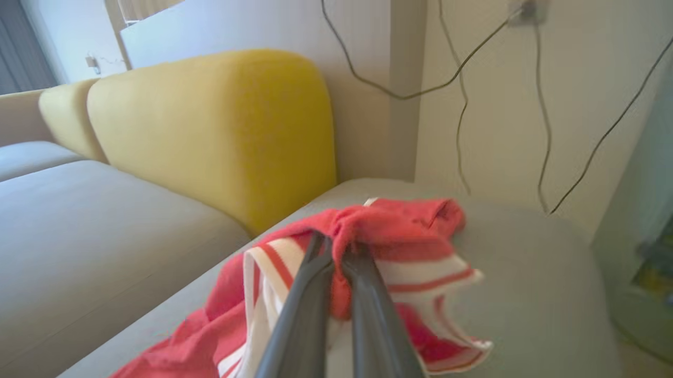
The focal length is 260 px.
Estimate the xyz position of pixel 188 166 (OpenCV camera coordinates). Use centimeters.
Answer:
(-39.0, -4.3, 68.9)

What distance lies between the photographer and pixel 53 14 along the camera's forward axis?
168.9 centimetres

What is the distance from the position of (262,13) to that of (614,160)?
998 millimetres

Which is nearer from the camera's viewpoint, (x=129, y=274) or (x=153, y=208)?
(x=129, y=274)

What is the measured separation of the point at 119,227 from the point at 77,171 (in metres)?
0.644

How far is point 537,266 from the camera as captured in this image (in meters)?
0.356

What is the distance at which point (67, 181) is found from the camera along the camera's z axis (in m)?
0.868

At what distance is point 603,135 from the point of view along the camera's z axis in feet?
1.890

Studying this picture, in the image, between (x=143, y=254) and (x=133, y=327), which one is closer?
(x=133, y=327)

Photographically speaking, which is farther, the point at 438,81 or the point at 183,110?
the point at 438,81

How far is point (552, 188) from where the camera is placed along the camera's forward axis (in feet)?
2.224

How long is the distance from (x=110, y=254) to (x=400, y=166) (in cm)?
72.3

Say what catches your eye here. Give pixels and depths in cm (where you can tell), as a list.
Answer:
- pale wall (578, 63): 55.3 cm
- garment (409, 225)

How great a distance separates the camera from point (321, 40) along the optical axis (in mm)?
656

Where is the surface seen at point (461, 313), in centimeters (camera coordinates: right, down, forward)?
(14.7, 15.1, 29.2)

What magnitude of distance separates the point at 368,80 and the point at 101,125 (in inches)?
42.60

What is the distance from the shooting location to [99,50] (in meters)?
1.461

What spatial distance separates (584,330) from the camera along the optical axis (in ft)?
0.903
